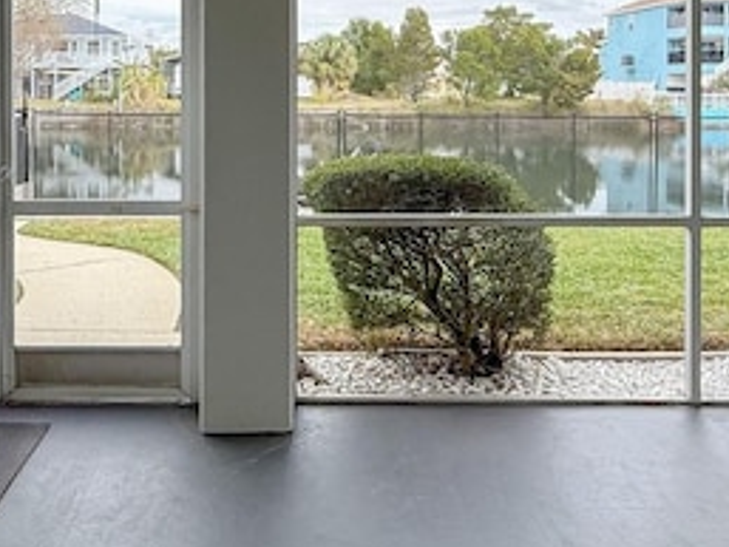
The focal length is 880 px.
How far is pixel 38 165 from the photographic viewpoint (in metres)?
4.29

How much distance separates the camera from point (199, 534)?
3.22 m

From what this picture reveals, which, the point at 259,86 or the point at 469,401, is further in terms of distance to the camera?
the point at 469,401

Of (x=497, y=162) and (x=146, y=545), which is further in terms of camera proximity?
(x=497, y=162)

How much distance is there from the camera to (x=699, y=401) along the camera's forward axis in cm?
471

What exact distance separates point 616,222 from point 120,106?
256 cm

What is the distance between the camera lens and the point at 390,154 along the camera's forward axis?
4476 millimetres

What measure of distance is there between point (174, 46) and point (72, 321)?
1.48 m

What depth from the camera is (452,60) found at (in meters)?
4.42

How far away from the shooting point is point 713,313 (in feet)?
16.0

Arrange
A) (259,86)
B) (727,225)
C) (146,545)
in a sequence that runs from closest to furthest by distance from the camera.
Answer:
1. (146,545)
2. (259,86)
3. (727,225)

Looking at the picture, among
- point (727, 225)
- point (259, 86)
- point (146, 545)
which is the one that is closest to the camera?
point (146, 545)

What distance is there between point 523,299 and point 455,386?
57cm

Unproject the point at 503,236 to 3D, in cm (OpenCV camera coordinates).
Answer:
(69, -21, 464)

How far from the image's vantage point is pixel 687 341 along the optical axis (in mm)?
4684

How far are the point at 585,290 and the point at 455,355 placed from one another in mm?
752

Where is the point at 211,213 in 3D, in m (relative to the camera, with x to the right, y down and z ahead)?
(-0.70, -0.28, 3.98)

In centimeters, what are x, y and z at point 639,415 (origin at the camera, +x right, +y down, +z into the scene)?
(128, 63, 453)

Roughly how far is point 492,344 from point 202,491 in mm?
1806

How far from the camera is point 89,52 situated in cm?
423

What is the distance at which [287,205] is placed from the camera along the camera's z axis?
13.2 feet

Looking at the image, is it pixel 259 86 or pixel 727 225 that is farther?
pixel 727 225

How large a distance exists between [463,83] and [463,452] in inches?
69.1
